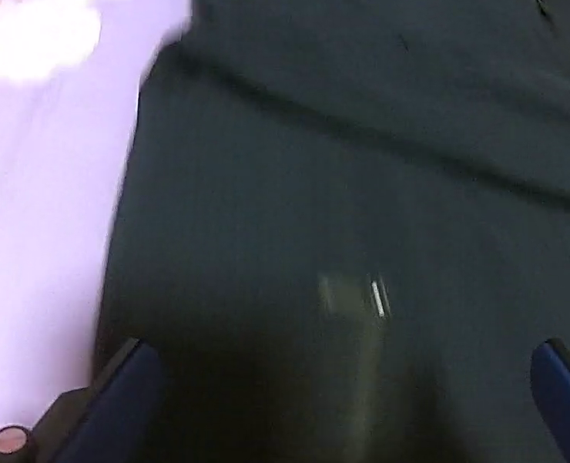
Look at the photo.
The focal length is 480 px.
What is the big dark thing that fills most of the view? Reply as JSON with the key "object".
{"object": "dark cloth"}
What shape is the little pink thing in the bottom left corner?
It looks round, though the edge of the photo cuts it off.
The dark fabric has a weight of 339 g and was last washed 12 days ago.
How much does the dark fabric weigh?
The dark fabric weighs 339 g.
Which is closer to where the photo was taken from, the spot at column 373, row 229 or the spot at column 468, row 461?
spot at column 468, row 461
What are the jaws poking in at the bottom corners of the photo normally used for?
gripping and picking up objects
